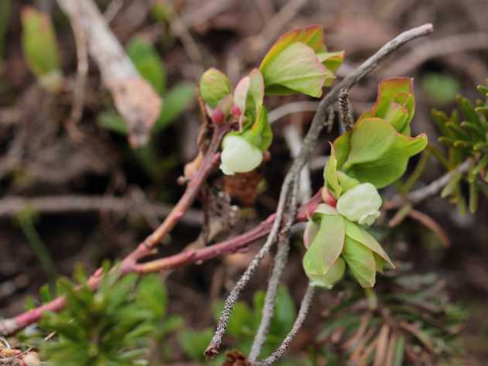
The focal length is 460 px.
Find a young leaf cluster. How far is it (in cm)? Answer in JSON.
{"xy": [360, 186], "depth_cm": 6.7}
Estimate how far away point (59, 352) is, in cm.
5.7
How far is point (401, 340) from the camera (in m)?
0.100
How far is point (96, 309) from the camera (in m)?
0.056
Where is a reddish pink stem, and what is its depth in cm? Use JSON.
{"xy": [159, 265], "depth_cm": 8.2}
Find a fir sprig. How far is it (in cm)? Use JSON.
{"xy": [98, 343], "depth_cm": 5.9}
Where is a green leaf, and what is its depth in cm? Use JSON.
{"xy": [380, 152], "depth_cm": 6.9}
